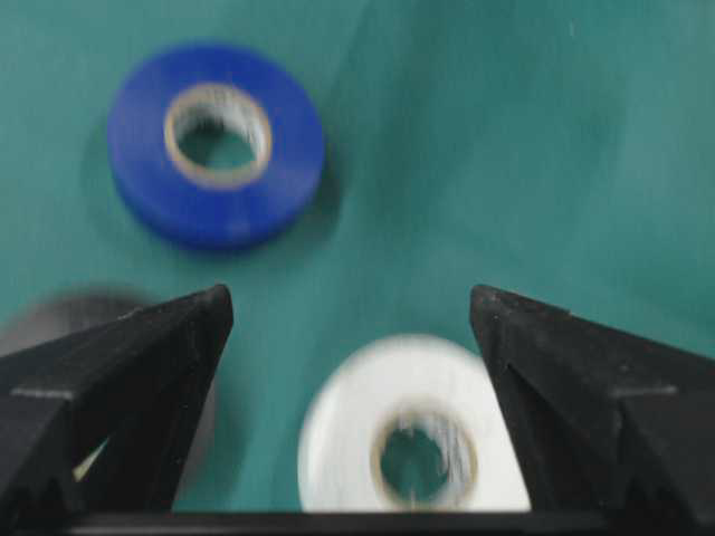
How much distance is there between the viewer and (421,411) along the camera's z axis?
9.41 inches

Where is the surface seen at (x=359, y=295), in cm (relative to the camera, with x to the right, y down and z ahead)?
(0.2, 0.6, 26.5)

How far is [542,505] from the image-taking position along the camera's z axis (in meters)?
0.13

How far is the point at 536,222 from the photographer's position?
0.30 meters

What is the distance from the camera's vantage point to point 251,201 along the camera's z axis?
9.72 inches

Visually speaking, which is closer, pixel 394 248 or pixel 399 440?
pixel 399 440

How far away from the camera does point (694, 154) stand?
332 millimetres

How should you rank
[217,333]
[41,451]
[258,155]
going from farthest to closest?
[258,155] > [217,333] > [41,451]

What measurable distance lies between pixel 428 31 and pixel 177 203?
14.4 centimetres

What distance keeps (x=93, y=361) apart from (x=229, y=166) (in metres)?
0.18

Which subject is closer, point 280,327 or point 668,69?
point 280,327

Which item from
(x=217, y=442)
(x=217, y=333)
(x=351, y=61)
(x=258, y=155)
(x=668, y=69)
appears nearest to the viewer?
(x=217, y=333)

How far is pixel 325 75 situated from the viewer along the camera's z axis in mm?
293

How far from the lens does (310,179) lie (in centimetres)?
25.6

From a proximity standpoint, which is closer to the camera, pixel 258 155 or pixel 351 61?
pixel 258 155

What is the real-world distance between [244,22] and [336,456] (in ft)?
0.57

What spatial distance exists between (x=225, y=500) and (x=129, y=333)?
0.444ft

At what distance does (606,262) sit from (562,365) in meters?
0.21

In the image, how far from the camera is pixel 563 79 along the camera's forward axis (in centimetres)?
32.6

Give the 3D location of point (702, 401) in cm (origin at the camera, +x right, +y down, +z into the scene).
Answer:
(3.9, 1.4, 8.2)

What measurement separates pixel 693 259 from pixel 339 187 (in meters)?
0.16

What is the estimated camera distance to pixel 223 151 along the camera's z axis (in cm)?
26.8

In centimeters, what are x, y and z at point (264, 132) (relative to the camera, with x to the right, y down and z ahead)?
(-3.1, -5.2, 25.7)
